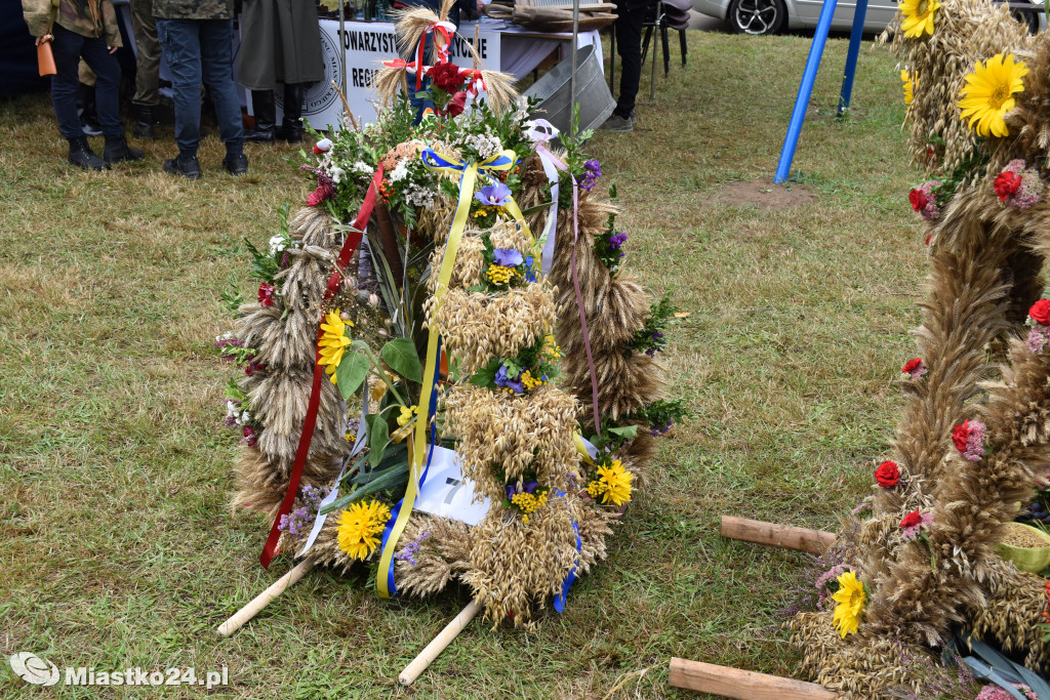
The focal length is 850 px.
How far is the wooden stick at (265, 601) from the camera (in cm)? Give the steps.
Endpoints: (220, 633), (312, 561)
Physical span ~ 34.6 cm
Apparent span = sqrt((312 - 220)**2 + (633 - 561)**2) = 117 px
Distance = focal length * physical span / apparent span = 850 * 34.6 / 117 = 251.4 cm
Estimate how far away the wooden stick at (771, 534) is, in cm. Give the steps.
Endpoints: (720, 526), (831, 544)
Physical span ~ 37.0 cm
Apparent span = sqrt((831 - 720)**2 + (544 - 526)**2) = 112 px
Distance = focal length * physical span / apparent span = 850 * 37.0 / 112 = 280.8 cm
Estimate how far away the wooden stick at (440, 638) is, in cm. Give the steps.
Endpoints: (479, 602), (401, 683)
Physical span ~ 31.1 cm
Apparent span = sqrt((479 - 401)**2 + (683 - 602)**2) = 112 px
Distance = focal length * physical span / apparent span = 850 * 31.1 / 112 = 236.0 cm
